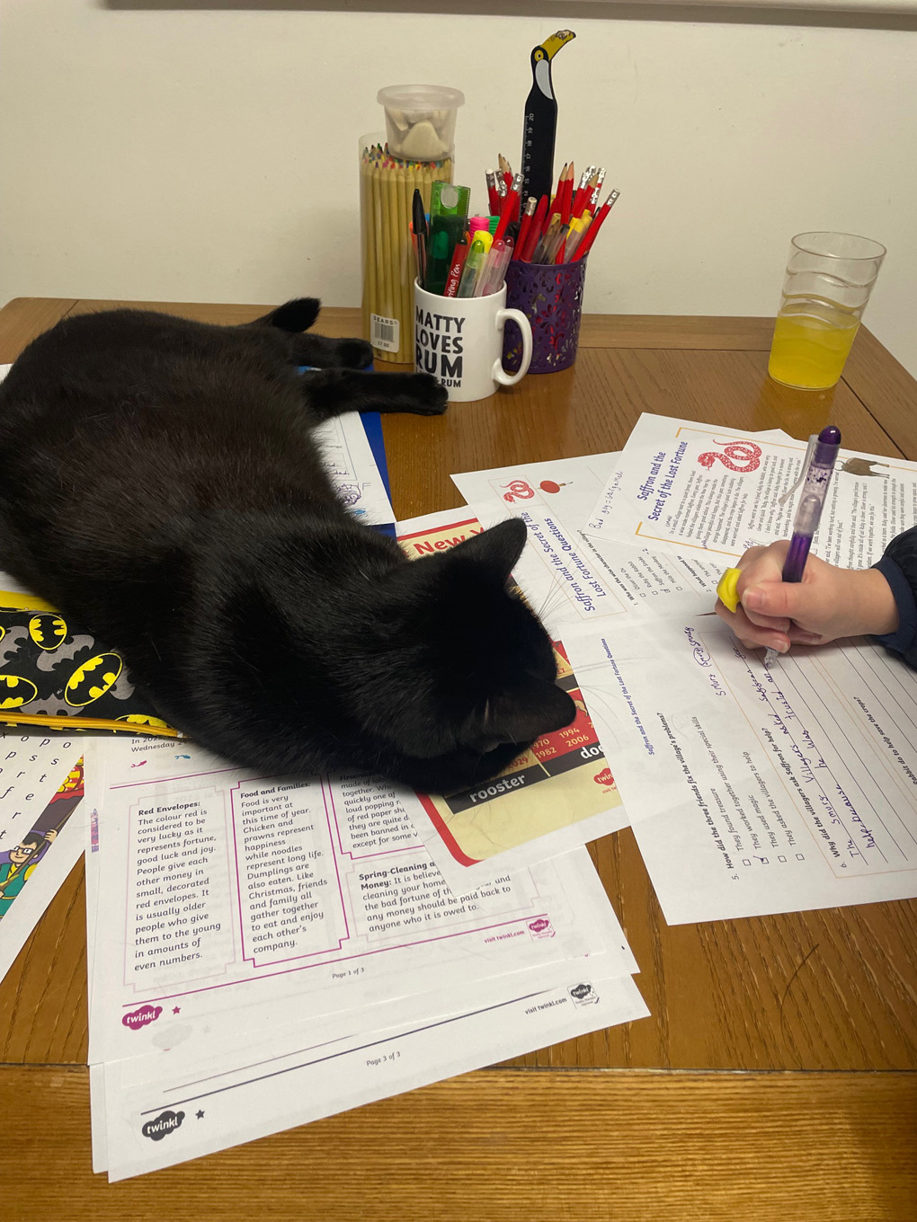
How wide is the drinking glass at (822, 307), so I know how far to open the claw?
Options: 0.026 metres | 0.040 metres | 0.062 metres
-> 0.062 metres
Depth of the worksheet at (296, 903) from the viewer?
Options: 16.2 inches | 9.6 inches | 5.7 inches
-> 16.2 inches
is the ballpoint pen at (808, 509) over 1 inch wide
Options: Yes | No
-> No
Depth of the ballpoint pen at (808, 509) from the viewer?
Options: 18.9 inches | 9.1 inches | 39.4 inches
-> 18.9 inches
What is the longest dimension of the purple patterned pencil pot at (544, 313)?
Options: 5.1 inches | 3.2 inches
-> 3.2 inches
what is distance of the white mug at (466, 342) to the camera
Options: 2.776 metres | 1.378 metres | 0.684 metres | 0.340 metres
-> 0.684 metres
